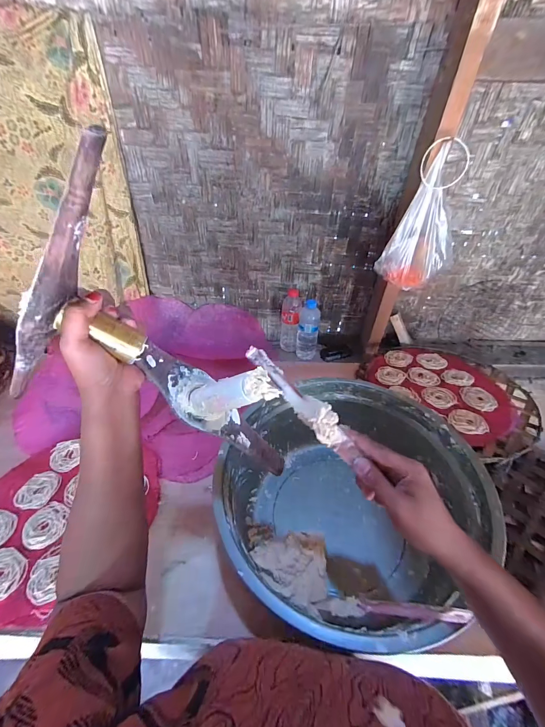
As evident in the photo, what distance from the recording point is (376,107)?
0.697 meters

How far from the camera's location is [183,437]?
766 millimetres

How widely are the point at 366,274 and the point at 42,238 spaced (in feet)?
2.947

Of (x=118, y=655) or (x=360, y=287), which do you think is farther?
(x=360, y=287)

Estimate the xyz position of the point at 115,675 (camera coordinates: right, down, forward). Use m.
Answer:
(-0.122, 0.242, 0.243)

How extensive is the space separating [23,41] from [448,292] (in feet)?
3.893

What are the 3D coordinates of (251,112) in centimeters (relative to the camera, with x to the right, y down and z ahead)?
(-4.8, -56.5, 70.6)

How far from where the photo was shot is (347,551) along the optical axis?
0.577 meters

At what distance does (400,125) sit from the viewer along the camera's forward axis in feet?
2.375

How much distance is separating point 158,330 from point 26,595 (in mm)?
721

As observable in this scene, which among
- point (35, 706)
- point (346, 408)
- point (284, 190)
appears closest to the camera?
point (35, 706)

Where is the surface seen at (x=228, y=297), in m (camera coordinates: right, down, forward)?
(-0.147, -0.221, 1.051)

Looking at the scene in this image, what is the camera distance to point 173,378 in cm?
36.7

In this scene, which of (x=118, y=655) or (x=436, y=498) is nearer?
(x=118, y=655)

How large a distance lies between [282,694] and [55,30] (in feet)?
3.516

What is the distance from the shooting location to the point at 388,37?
0.618 m

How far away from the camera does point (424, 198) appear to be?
2.314 ft

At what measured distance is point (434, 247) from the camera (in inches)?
30.21

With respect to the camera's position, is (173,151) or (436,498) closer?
(436,498)

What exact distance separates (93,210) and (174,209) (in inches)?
7.97

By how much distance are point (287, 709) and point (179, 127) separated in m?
0.985

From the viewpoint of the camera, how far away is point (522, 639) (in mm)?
292

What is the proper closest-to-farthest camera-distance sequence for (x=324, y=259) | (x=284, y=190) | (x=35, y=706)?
(x=35, y=706), (x=284, y=190), (x=324, y=259)
